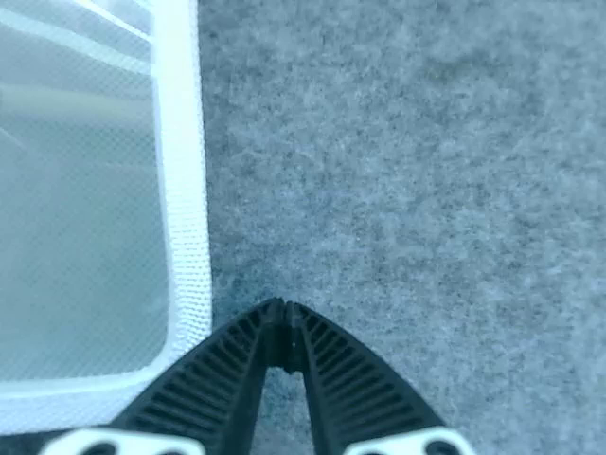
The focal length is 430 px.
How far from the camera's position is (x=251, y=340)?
109mm

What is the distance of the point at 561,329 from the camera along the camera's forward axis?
13.2 centimetres

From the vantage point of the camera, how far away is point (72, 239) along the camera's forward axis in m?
0.133

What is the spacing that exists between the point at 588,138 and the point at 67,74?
0.173 meters

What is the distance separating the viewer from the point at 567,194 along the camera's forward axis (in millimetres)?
140

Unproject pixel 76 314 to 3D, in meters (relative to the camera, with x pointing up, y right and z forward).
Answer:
(-0.026, -0.073, 0.131)

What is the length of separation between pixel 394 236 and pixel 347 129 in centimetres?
4.0

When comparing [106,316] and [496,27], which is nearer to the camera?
[106,316]

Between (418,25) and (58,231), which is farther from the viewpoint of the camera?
(418,25)

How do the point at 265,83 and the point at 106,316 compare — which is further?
the point at 265,83

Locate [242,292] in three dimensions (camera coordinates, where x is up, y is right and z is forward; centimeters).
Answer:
(-2.1, -2.3, 13.9)

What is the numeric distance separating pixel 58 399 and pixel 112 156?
7.4 cm

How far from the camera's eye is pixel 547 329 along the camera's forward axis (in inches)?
5.22

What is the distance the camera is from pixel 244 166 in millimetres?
147

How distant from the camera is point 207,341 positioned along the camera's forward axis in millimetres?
104

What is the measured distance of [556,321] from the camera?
13.3cm

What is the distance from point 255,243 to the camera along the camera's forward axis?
142 mm

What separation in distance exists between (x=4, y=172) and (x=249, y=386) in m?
0.104

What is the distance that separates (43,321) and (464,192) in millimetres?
138

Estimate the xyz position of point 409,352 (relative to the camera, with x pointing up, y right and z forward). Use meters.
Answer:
(-0.039, 0.030, 0.133)

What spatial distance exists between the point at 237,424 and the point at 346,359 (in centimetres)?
2.8
